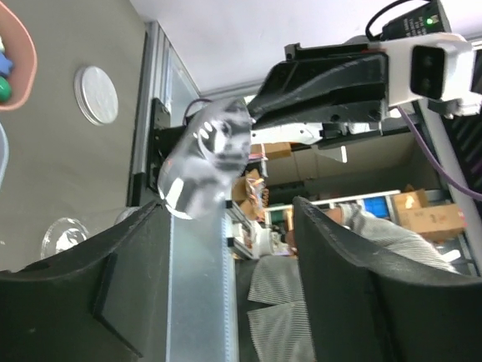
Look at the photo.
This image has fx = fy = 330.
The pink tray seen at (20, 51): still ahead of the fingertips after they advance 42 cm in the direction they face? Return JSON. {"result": false}
